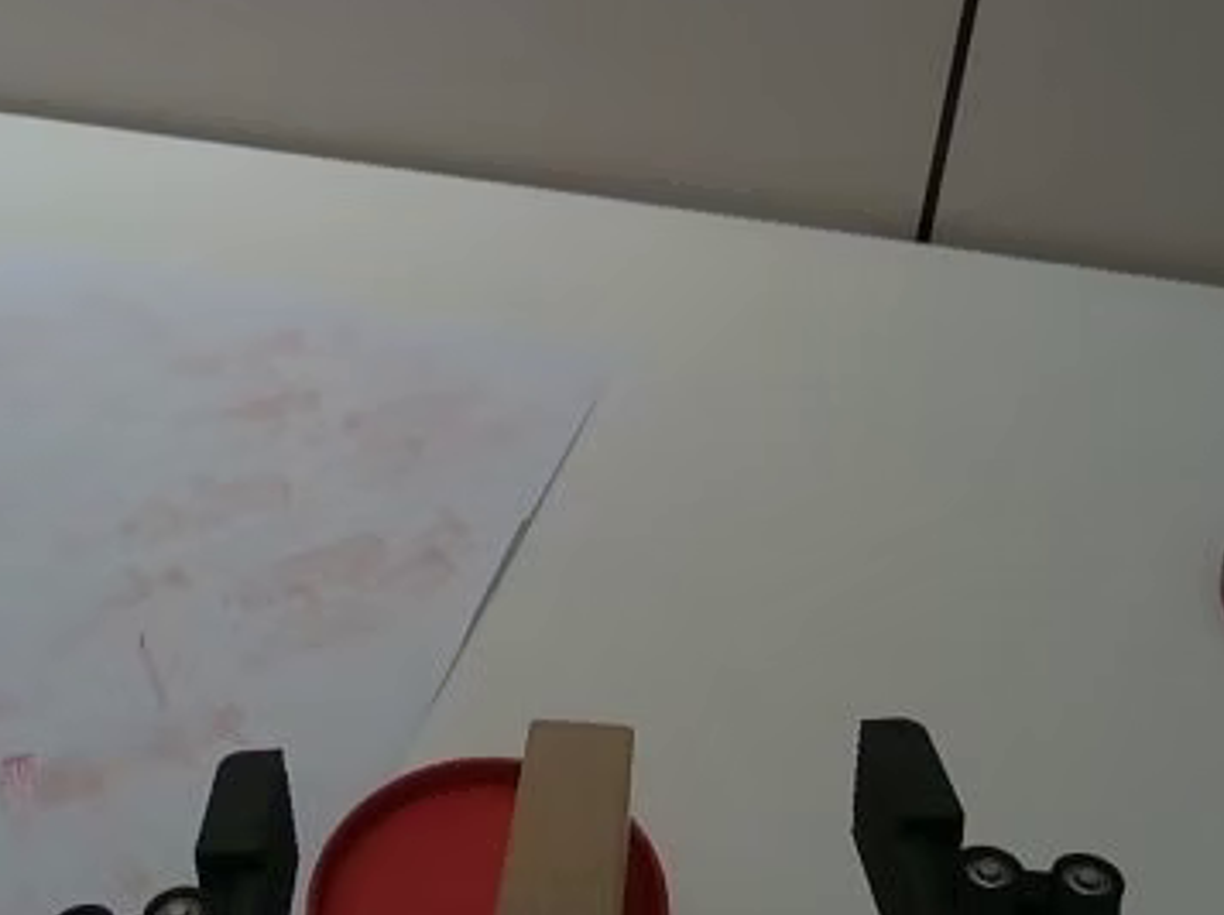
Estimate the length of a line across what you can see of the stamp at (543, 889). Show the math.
Physical span: about 1.8 cm
Endpoints: (500, 886), (620, 895)
Span in pixels = sqrt((620 - 500)^2 + (895 - 886)^2) = 120 px
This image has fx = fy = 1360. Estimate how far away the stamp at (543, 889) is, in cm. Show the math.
Depth = focal length * physical span / span in pixels = 1360 * 1.8 / 120 = 20.4 cm
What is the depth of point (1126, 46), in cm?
40.8
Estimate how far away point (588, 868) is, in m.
0.201
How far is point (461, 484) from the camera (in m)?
0.351
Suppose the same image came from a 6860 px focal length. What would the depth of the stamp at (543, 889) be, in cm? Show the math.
Depth = focal length * physical span / span in pixels = 6860 * 1.8 / 120 = 102.9 cm
